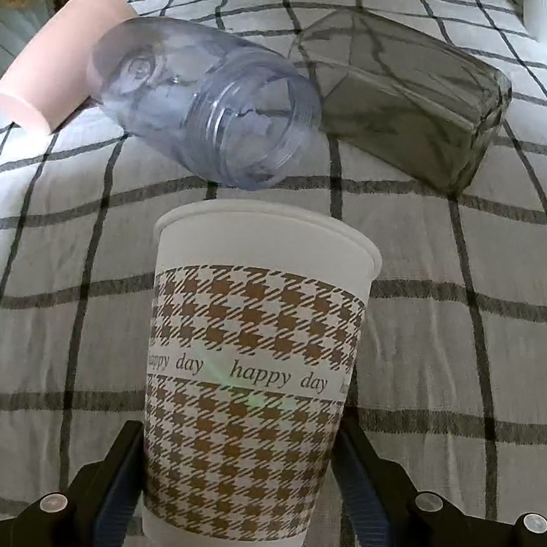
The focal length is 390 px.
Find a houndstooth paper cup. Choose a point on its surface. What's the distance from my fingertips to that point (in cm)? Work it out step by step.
Where the fingertips would meet: at (242, 434), depth: about 12.9 cm
Houndstooth paper cup: at (252, 387), depth: about 8.7 cm
Ahead = object depth - fingertip depth = 8.7 - 12.9 = -4.2 cm
Right of the fingertips: about 0.2 cm
Down from the fingertips: about -2.3 cm
Distance = sqrt(ahead^2 + right^2 + down^2) = sqrt((-4.2)^2 + 0.2^2 + (-2.3)^2) = 4.8 cm
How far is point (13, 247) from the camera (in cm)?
19.8
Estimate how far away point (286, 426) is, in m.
0.09
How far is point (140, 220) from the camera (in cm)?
18.3
